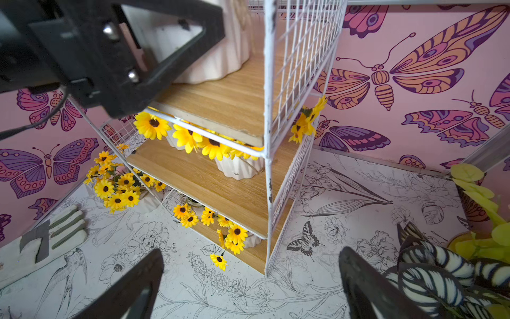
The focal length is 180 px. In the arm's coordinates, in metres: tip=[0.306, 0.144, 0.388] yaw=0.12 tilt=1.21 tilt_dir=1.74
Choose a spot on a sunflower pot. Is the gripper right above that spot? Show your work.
Sunflower pot: at (238, 167)
Going straight down, the gripper lands at: (271, 313)
Offset right in the image ≈ -0.030 m
Offset up in the image ≈ 0.130 m
Image right, in the arm's axes = (cos(yaw), sin(yaw)) = (cos(0.12), sin(0.12)) = (0.993, 0.120)
Image up, in the arm's axes = (-sin(yaw), cos(yaw)) = (-0.120, 0.993)
Move = offset right × image right + offset up × image up = -0.030 × (0.993, 0.120) + 0.130 × (-0.120, 0.993) = (-0.045, 0.125) m
Goal = tip + move = (0.306, 0.144) + (-0.045, 0.125) = (0.261, 0.269) m
Length of the move = √((-0.045)² + 0.125²) = 0.133 m
Lined up (within 0.02 m)? 0.133 ≥ 0.02, so no
